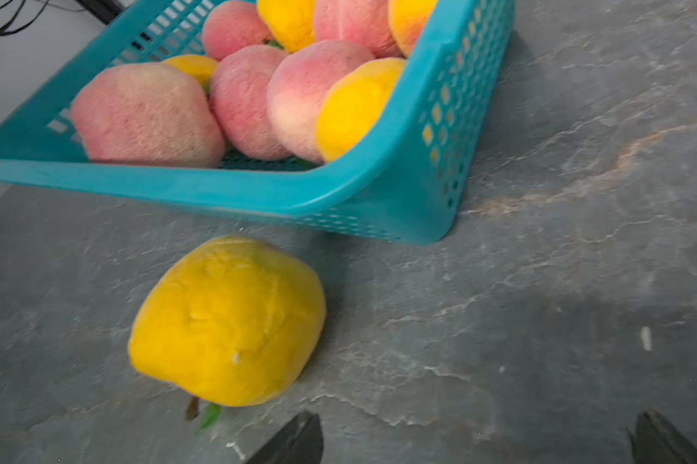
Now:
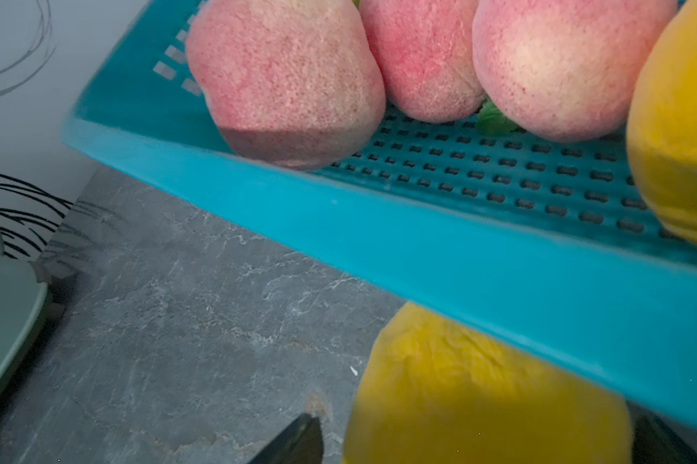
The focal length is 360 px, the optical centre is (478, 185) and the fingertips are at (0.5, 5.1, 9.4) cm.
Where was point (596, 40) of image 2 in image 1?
[313, 106]
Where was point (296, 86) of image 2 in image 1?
[145, 132]
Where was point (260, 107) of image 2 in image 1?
[119, 145]
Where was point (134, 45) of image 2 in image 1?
[34, 107]
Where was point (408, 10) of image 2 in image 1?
[234, 88]
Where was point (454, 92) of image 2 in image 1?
[272, 138]
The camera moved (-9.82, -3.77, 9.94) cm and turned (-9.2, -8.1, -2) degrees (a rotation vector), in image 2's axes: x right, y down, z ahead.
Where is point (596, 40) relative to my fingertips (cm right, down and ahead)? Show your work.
Match in image 1: (313, 106)
Lens distortion: small
Without the rotation = (313, 106) rotated by (9.2, 8.1, 2) degrees = (369, 44)
Disparity in x = 369 - 596 = -227 px
Pixels from centre = 369 - 478 = -109 px
Depth = (focal length * move right - pixels from centre * move ahead) / disparity = (360 * (-9.82) - (-109) * 9.94) / (-227) = (-3535.2 - (-1083.46)) / (-227) = -2451.74 / (-227) = 10.8 cm
Right of the camera: about 3.5 cm
Down from the camera: about -4.1 cm
From the fingertips = (right, down, depth) - fingertips = (3.5, -4.1, 10.8) - (0.5, 5.1, 9.4) = (3.0, -9.2, 1.4) cm
Between the fingers? no
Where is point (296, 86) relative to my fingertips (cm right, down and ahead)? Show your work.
Match in image 1: (145, 132)
Lens distortion: small
Without the rotation = (145, 132) rotated by (9.2, 8.1, 2) degrees = (222, 70)
Disparity in x = 222 - 296 = -74 px
Pixels from centre = 222 - 478 = -256 px
Depth = (focal length * move right - pixels from centre * move ahead) / disparity = (360 * (-9.82) - (-256) * 9.94) / (-74) = (-3535.2 - (-2544.64)) / (-74) = -990.56 / (-74) = 13.4 cm
Right of the camera: about -6.7 cm
Down from the camera: about -3.5 cm
From the fingertips = (right, down, depth) - fingertips = (-6.7, -3.5, 13.4) - (0.5, 5.1, 9.4) = (-7.2, -8.6, 4.0) cm
Between the fingers? no
